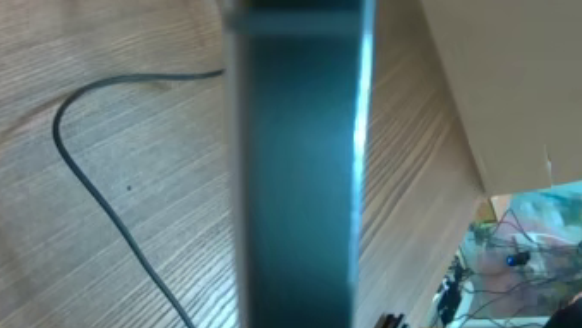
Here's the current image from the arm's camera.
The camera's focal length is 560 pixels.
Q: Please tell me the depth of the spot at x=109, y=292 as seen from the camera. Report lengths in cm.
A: 36.8
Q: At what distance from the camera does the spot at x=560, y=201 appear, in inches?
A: 88.6
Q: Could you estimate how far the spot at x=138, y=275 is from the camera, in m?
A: 0.386
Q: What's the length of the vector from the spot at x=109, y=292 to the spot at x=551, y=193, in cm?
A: 224.1
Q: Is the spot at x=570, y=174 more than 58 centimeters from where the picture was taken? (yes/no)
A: Yes
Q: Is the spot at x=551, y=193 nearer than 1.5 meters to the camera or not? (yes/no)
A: No
